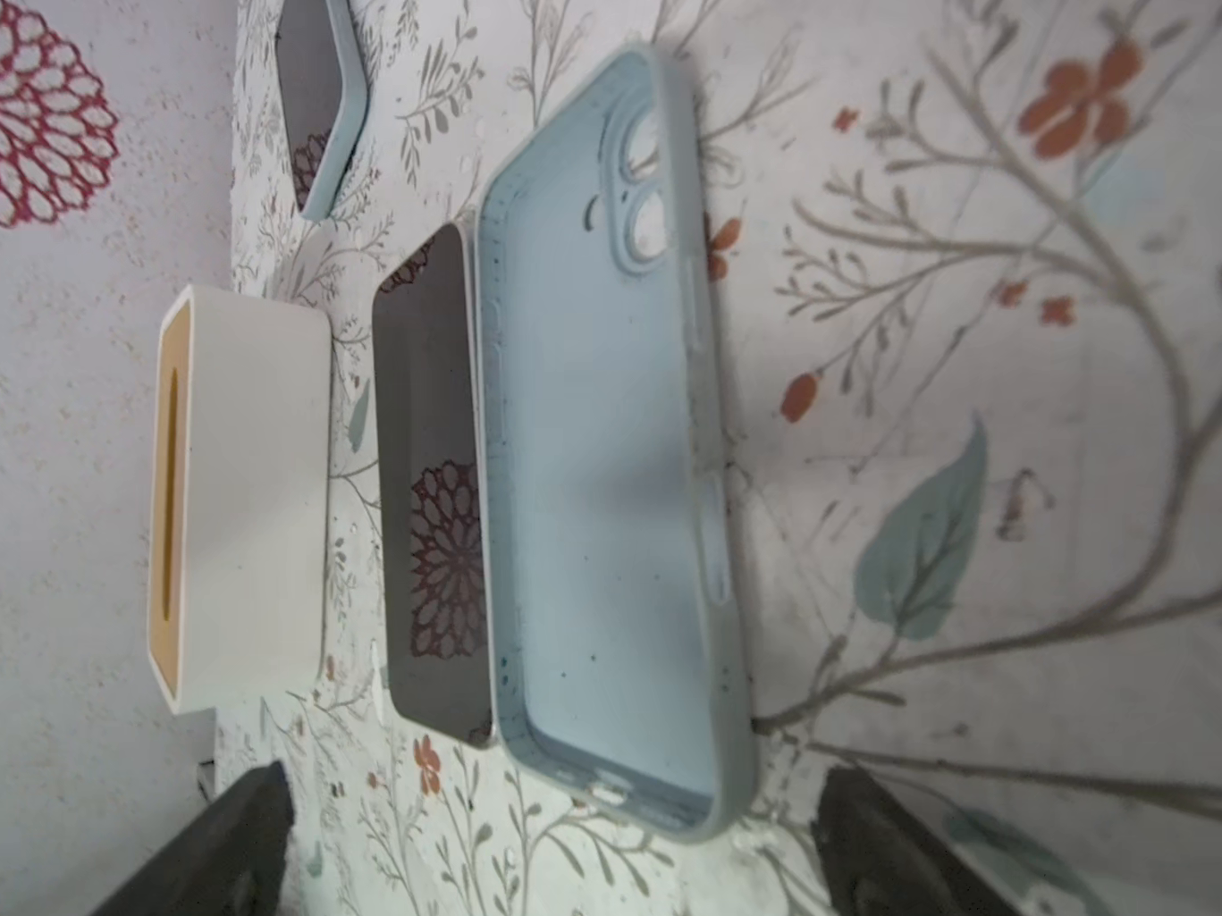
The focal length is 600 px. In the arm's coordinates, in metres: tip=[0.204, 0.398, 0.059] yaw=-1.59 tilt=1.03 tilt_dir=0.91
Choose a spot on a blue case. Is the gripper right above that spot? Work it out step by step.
Blue case: pixel (620, 684)
Spot straight below the gripper: (710, 755)
Offset right in the picture ≈ -0.025 m
Offset up in the picture ≈ 0.008 m
Picture right, in the arm's axes = (cos(yaw), sin(yaw)) = (cos(-1.59), sin(-1.59)) = (-0.019, -1.000)
Picture up, in the arm's axes = (-sin(yaw), cos(yaw)) = (1.000, -0.019)
Move = offset right × picture right + offset up × picture up = -0.025 × (-0.019, -1.000) + 0.008 × (1.000, -0.019) = (0.008, 0.025) m
Target = tip + move = (0.204, 0.398) + (0.008, 0.025) = (0.212, 0.423) m
Length of the move = √(0.008² + 0.025²) = 0.026 m
Lined up (within 0.02 m)? 0.026 ≥ 0.02, so no
